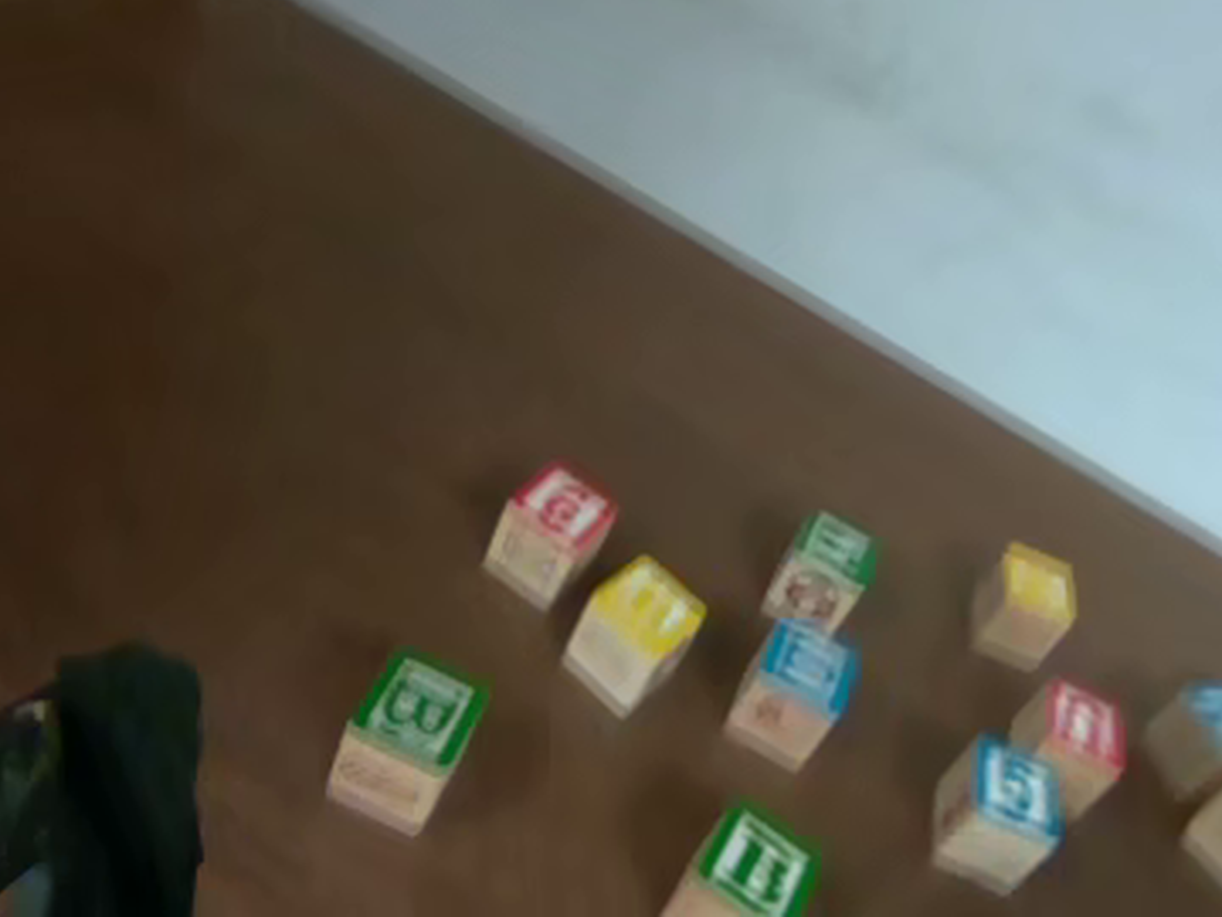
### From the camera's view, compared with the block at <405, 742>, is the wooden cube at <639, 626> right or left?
right

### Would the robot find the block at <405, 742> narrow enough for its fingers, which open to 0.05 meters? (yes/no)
yes

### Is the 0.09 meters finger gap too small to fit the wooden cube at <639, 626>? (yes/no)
no

